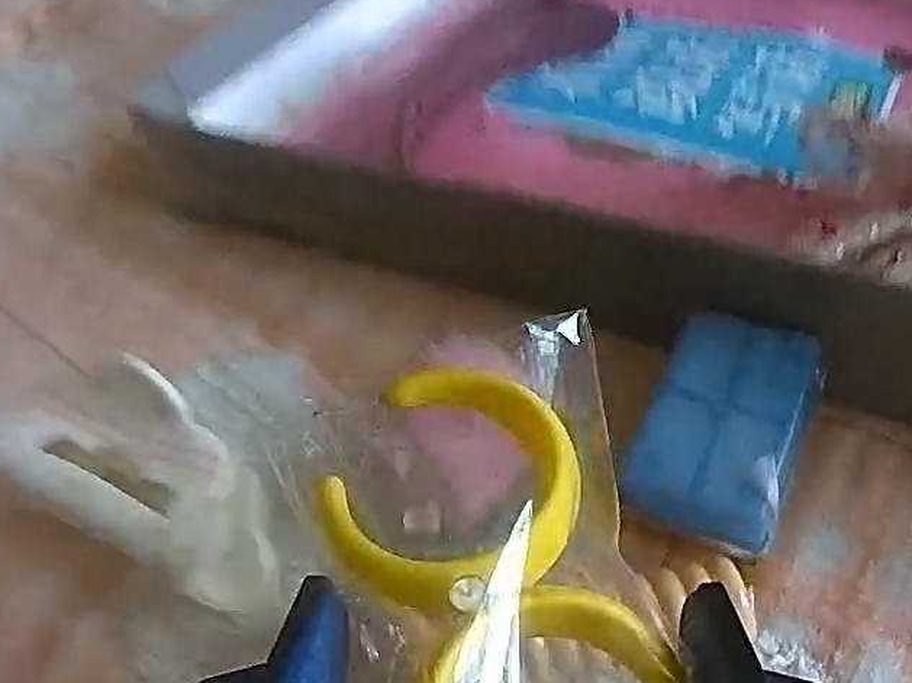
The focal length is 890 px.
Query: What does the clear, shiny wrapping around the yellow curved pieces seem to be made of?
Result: thin transparent plastic
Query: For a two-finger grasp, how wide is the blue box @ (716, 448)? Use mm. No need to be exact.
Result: 30 mm
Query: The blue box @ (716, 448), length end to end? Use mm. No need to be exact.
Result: 45 mm
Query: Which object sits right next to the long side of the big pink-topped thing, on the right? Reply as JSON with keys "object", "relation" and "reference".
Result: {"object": "blue block divided into four sections", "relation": "next to", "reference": "big pink-topped thing"}
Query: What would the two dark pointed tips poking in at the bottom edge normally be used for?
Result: gripping and picking things up
